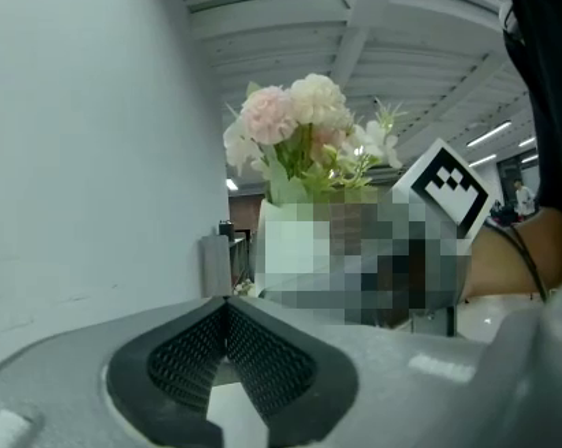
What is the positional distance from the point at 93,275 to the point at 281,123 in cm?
44.5

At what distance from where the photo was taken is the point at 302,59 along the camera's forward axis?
159.6 centimetres

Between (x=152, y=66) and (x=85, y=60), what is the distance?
1.231 feet

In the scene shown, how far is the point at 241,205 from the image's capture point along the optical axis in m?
4.352

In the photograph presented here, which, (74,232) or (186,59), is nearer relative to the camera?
(74,232)

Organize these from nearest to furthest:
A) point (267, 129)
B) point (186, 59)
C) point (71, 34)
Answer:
point (267, 129) → point (71, 34) → point (186, 59)

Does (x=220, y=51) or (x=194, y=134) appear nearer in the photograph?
(x=194, y=134)

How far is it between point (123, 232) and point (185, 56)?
109.1 centimetres

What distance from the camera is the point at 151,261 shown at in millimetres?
533

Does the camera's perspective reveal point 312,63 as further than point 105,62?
Yes

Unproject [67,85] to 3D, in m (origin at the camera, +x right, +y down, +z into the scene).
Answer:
(-0.398, -0.264, 0.204)

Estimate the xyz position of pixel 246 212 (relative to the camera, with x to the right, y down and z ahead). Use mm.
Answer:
(-728, -245, 4387)

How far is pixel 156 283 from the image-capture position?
552mm

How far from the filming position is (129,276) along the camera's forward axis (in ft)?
1.376

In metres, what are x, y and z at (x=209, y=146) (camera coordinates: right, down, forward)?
(-0.490, -0.547, 1.320)

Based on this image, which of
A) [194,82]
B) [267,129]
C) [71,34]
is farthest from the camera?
[194,82]

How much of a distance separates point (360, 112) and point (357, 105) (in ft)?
0.736

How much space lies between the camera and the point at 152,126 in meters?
0.557

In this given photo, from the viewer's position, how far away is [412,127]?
334.5 centimetres

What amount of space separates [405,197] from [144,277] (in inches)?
23.72

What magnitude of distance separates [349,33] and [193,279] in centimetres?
203.7

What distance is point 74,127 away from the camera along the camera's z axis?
24.3 cm

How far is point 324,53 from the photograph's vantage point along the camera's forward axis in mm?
1560
